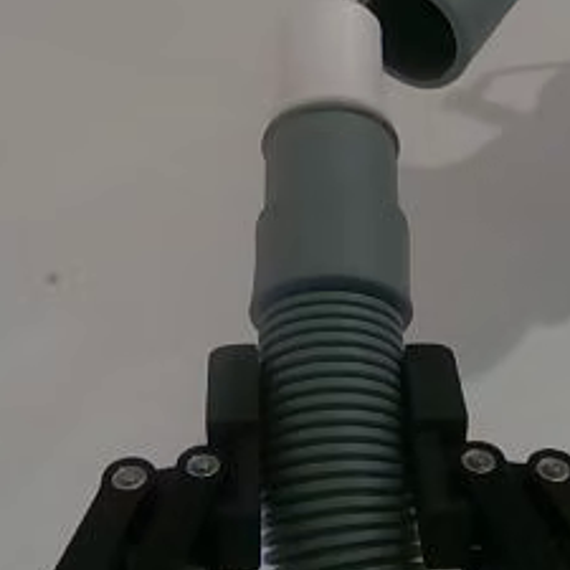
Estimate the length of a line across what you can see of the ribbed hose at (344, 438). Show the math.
True size ≈ 2.0 cm
Endpoints: (267, 442), (398, 436)
Apparent size = √((398 − 267)² + (442 − 436)²) = 131 px
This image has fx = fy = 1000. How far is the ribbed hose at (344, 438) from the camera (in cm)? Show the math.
Distance from the camera = focal length × true size / apparent size = 1000 × 2.0 / 131 = 15.3 cm
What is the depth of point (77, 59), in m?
0.461
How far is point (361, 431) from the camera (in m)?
0.151
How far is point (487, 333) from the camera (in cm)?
33.7
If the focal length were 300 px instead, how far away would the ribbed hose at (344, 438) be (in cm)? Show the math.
Distance from the camera = focal length × true size / apparent size = 300 × 2.0 / 131 = 4.6 cm
